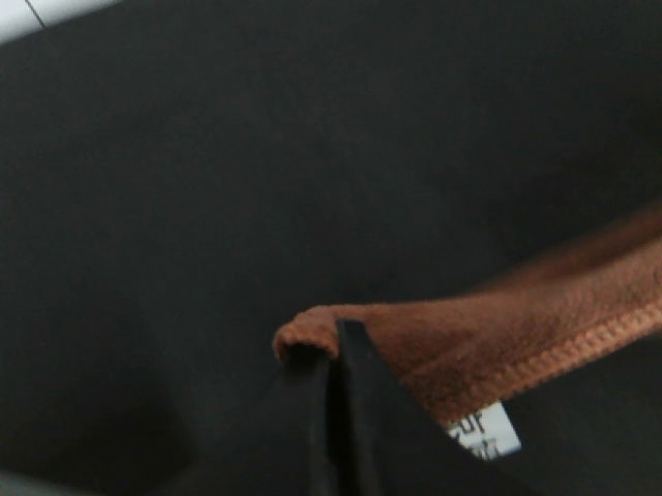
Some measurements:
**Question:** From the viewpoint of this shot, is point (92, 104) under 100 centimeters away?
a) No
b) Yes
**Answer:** b

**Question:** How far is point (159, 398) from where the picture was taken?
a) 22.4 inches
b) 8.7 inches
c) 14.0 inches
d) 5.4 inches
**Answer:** c

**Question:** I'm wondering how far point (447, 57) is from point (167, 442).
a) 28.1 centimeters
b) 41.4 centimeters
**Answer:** b

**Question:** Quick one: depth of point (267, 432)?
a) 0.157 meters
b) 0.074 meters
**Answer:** b

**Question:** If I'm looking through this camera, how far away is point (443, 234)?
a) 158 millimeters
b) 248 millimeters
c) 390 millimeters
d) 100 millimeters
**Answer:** c

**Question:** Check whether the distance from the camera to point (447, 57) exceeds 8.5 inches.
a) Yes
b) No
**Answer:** a

